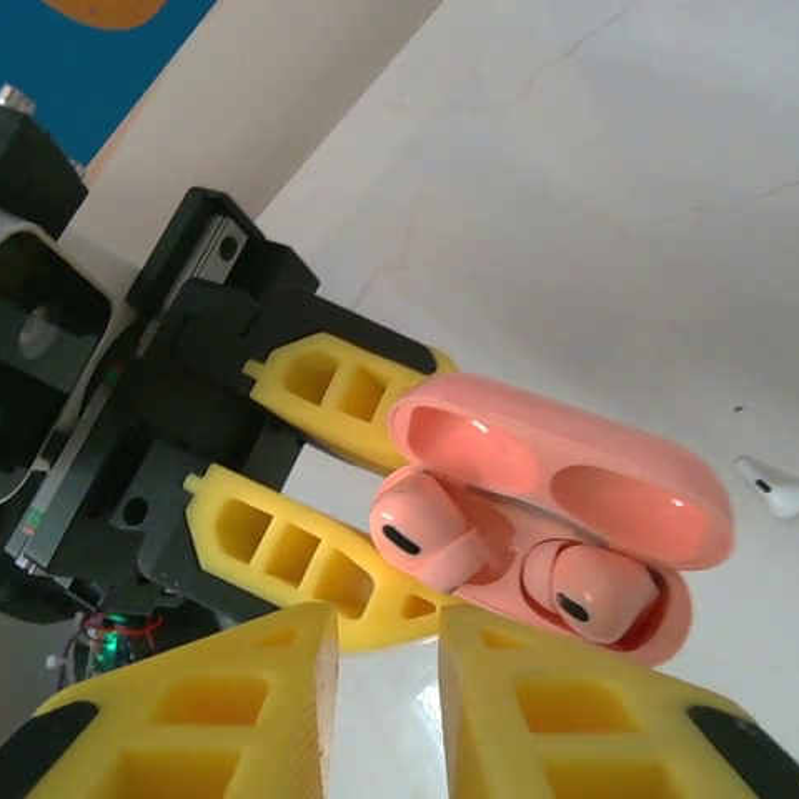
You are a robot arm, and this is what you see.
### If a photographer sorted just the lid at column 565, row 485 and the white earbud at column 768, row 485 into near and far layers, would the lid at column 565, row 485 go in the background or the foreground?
The foreground

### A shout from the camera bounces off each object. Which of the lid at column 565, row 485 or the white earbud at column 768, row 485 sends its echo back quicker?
The lid

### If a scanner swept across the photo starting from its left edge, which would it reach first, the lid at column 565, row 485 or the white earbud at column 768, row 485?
The lid

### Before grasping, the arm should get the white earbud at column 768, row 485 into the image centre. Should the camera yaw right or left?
Right

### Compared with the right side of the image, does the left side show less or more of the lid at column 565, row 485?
Less

